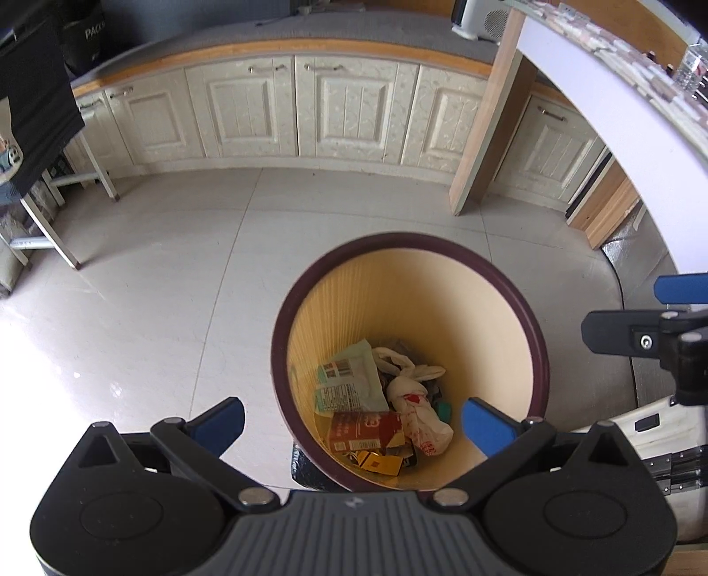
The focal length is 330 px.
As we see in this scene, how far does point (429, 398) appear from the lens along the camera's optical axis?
1.576 feet

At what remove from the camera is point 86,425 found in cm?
66.4

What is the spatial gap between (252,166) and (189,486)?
1257mm

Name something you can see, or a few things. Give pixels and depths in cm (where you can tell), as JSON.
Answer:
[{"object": "trash bin", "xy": [410, 252], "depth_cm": 33.4}, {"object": "red carton", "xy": [366, 431], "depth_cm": 37.3}, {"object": "black bag", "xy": [82, 39]}]

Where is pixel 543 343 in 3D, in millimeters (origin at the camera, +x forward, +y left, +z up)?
(284, -184, -20)

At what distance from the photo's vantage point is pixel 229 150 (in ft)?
3.339

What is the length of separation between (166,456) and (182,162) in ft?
4.348

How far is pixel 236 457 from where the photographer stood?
0.686 meters

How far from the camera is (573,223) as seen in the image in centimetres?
108.8

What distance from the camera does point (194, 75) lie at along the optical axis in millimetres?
718

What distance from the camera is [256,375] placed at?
777 mm

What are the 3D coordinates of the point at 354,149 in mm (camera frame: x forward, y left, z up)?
(1014, -1, 592)

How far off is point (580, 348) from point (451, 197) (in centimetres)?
67.2

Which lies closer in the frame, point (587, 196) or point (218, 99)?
point (218, 99)

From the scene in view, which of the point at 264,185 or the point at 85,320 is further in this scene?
the point at 264,185

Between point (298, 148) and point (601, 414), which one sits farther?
point (298, 148)

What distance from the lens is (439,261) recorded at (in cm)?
33.8

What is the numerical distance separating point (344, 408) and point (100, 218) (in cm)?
127.0
